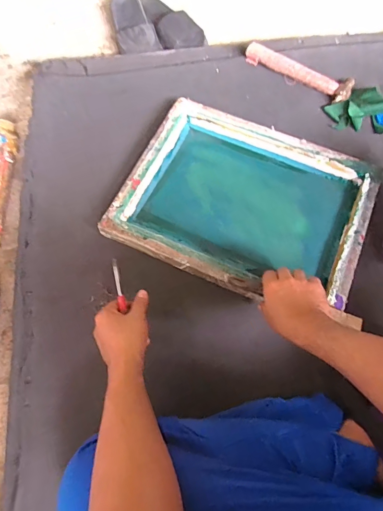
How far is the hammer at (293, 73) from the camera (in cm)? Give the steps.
Opposite edges: (244, 53), (350, 94)
True size parallel to the image plane ~ 27.3 cm
Size in the image = sqrt((350 - 244)**2 + (94 - 53)**2) = 114 px
Focal length ~ 370 px
Distance from the camera = focal length * true size / size in the image = 370 * 27.3 / 114 = 88.6 cm
